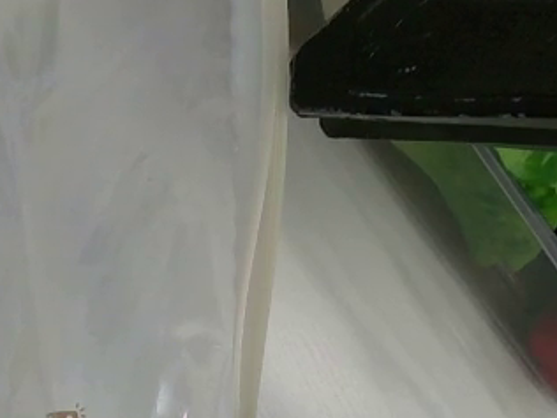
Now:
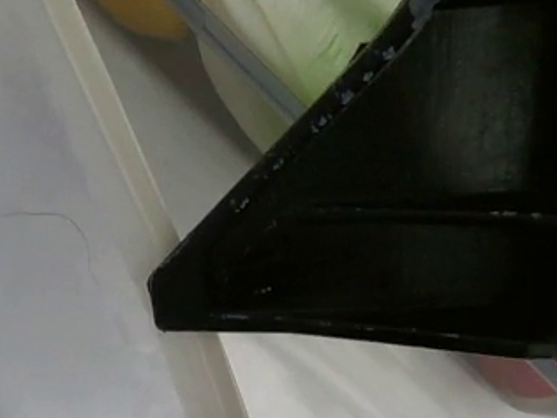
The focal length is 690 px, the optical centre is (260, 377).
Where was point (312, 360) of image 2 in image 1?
[381, 330]
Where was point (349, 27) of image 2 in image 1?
out of view
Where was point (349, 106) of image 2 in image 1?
moved
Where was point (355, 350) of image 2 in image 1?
[422, 328]
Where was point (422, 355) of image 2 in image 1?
[485, 347]
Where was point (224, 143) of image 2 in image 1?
hidden
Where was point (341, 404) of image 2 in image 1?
[403, 379]
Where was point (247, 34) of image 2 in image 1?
out of view
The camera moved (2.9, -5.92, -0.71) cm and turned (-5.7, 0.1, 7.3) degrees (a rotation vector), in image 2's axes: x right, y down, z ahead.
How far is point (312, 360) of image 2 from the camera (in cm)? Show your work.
Same point in image 1: (381, 330)
Lens distortion: small
Without the rotation = (381, 330) rotated by (5.7, -0.1, -7.3) degrees = (370, 245)
Parallax in y = 245 - 360 = -115 px
Pixels from centre = 245 - 377 = -132 px
Depth = (focal length * move down - pixels from centre * move ahead) / parallax = (690 * (-5.92) - (-132) * (-0.71)) / (-115) = (-4084.8 - 93.72) / (-115) = -4178.52 / (-115) = 36.3 cm
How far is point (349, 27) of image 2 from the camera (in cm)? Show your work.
Same point in image 1: out of view, so can't triangulate
Estimated depth: about 27.6 cm
